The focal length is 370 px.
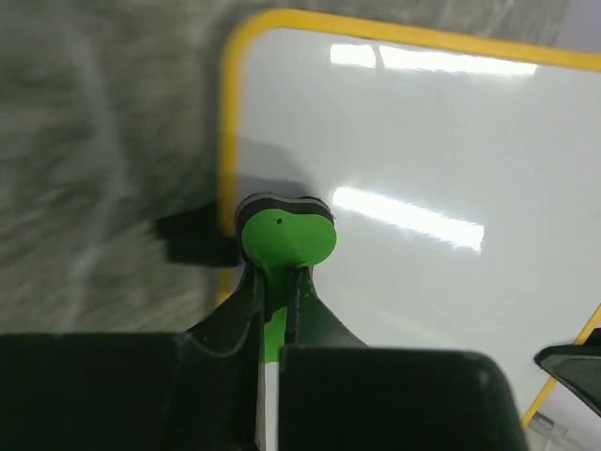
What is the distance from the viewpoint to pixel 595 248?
0.577ft

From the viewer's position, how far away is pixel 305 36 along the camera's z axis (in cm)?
12.4

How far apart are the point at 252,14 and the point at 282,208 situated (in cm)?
8.8

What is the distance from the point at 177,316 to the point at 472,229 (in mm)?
154

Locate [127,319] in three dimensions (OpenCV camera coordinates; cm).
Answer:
(-8.1, 4.3, 17.2)

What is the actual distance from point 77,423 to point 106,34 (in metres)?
0.13

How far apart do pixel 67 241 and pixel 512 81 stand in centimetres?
17.6

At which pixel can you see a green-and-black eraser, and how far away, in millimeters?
[285,230], 126 millimeters

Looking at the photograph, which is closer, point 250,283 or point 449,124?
point 250,283

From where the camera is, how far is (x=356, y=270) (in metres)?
0.17

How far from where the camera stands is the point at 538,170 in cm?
15.3

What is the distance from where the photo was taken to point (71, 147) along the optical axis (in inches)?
4.88

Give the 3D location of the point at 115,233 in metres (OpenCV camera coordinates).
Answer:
(-0.075, 0.002, 0.149)

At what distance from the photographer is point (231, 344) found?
0.226 feet

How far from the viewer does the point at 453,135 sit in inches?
5.62

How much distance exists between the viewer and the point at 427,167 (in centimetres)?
14.9

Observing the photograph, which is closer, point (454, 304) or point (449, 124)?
point (449, 124)

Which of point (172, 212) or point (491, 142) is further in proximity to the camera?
point (172, 212)
